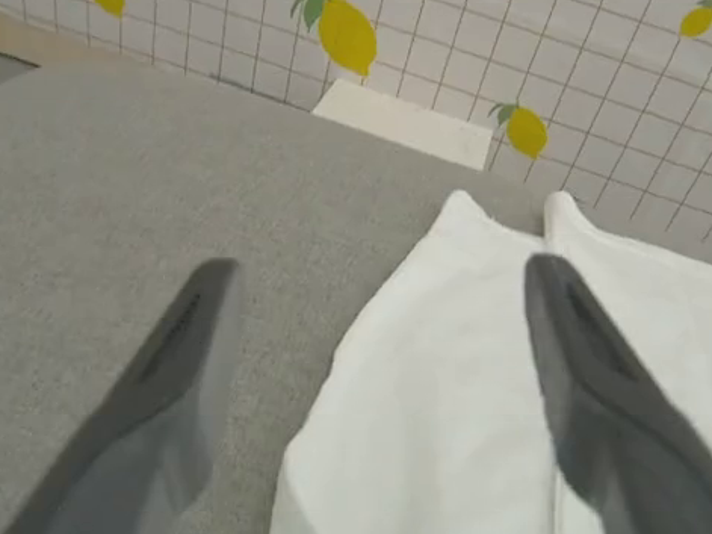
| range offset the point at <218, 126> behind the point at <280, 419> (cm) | 15.7 |
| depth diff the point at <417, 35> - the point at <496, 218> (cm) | 49.8 |
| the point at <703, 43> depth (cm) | 84.2 |
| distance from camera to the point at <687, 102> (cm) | 88.7 |
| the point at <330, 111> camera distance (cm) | 91.7 |
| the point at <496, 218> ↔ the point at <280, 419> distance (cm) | 20.1 |
